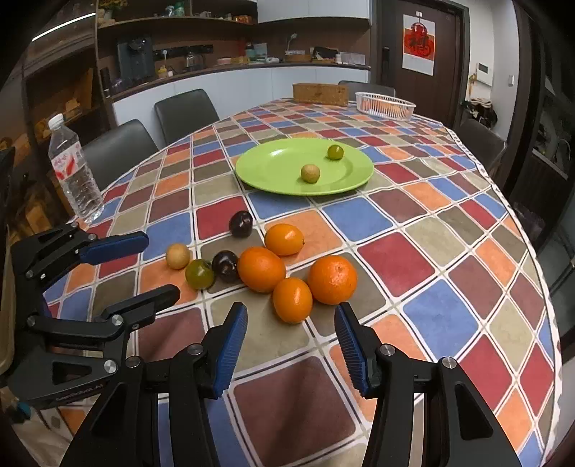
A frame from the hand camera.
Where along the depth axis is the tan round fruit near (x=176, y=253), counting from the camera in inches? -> 7.8 inches
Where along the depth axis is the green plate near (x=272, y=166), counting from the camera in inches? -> 13.9 inches
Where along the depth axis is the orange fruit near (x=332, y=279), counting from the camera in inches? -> 6.4 inches
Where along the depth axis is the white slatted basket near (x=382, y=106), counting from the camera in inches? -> 26.8 inches
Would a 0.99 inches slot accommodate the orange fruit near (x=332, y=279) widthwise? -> No
